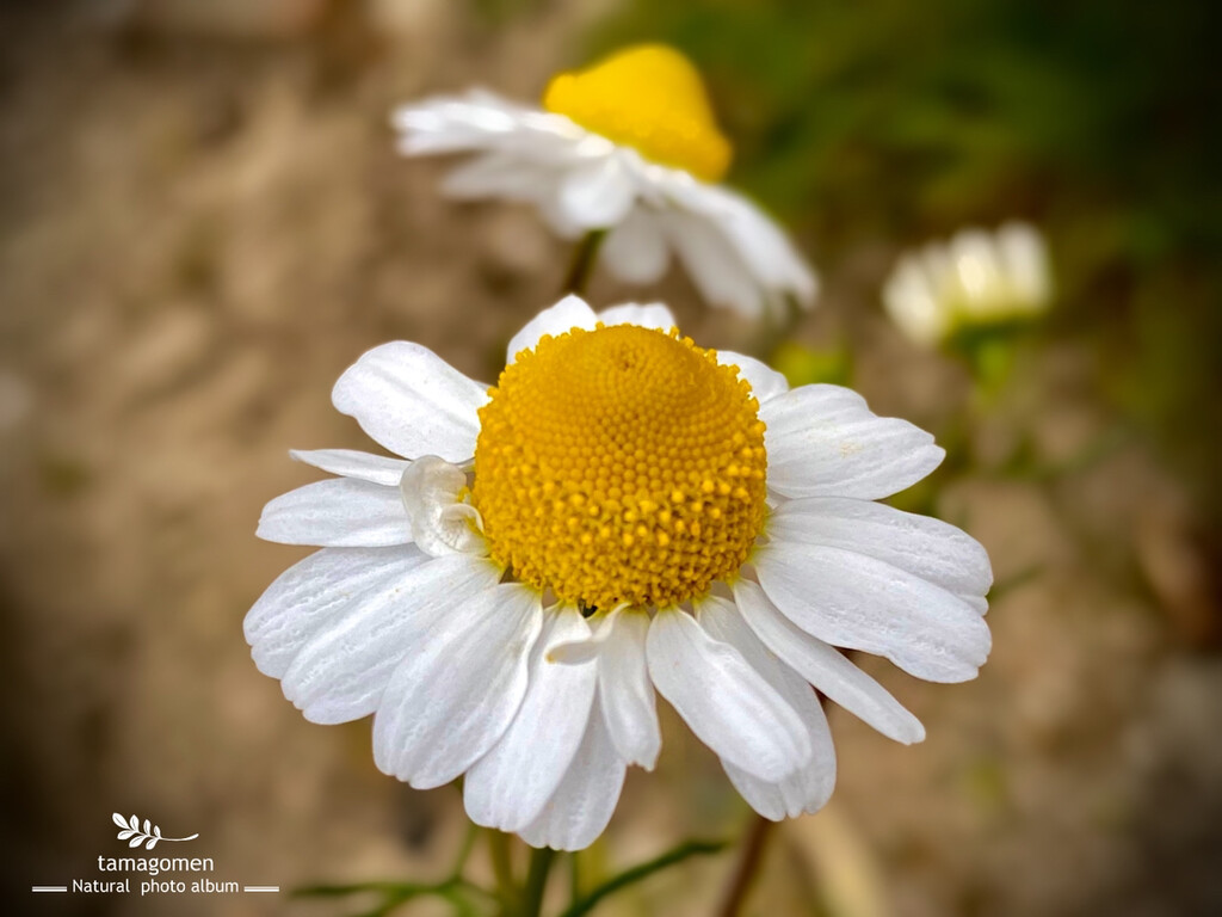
- distance camera to the white daisy flower at (612, 572) (millimetres): 47
- the conical yellow disc floret at (621, 467) depth (from camera) (millimetres): 47
- the white petal at (874, 610) camera depth (millimetres): 47
- depth of the spot at (376, 641) (millimetres): 46
- the spot at (827, 405) depth from viewpoint (millimetres): 52
- the spot at (717, 498) camera depth (millimetres): 48
- straight-line distance the conical yellow disc floret at (621, 467) to the spot at (827, 405) (millimetres): 8
